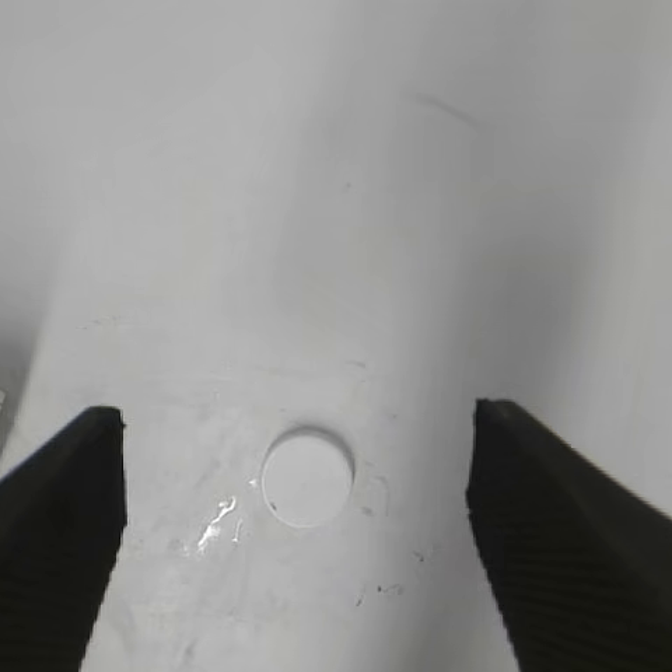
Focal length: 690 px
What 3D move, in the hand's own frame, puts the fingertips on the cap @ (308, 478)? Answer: Right by 0.2 in; down by 4.5 in; forward by 5.4 in.
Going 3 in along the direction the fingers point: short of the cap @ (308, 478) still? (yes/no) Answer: Yes.
